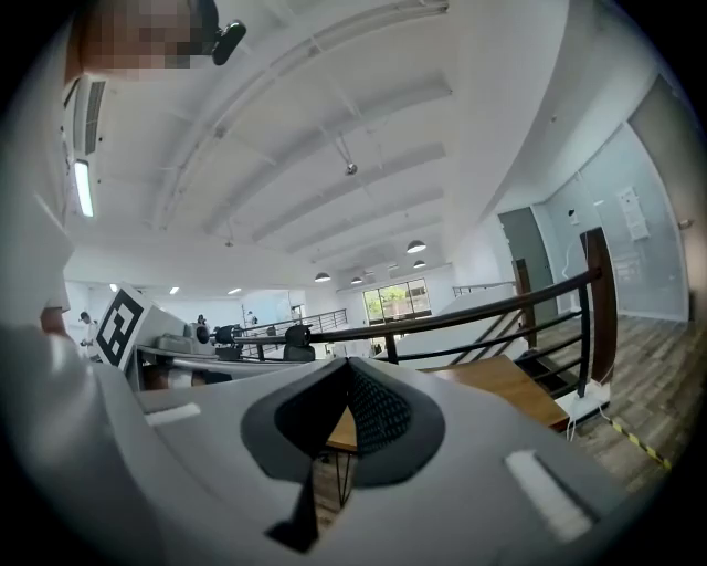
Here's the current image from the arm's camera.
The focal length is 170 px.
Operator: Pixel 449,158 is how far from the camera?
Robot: 9.1 feet
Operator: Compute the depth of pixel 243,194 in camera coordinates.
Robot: 9.7 feet
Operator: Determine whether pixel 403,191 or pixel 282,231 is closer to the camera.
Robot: Pixel 403,191
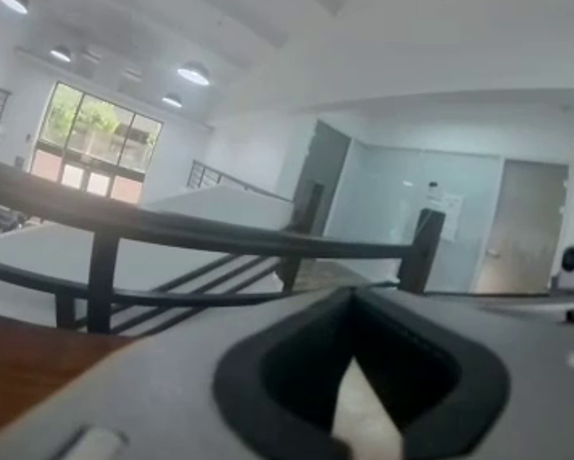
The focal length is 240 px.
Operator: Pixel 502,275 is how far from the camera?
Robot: 8.7 feet
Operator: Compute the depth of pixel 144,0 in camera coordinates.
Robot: 10.2 feet
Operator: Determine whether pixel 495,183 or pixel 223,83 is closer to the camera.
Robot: Pixel 495,183
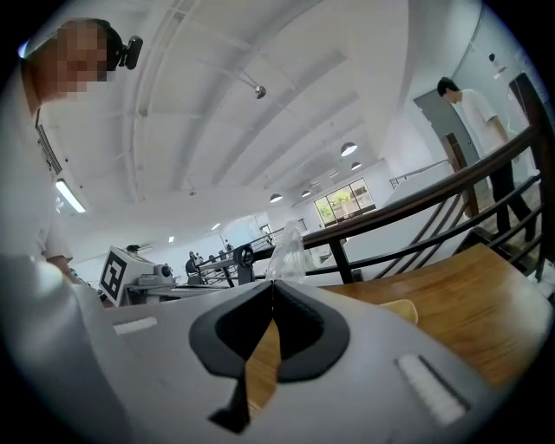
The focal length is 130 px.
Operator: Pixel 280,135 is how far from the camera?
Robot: 12.6 feet
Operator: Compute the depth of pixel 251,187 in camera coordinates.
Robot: 19.8 feet
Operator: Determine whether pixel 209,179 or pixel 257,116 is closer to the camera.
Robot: Pixel 257,116
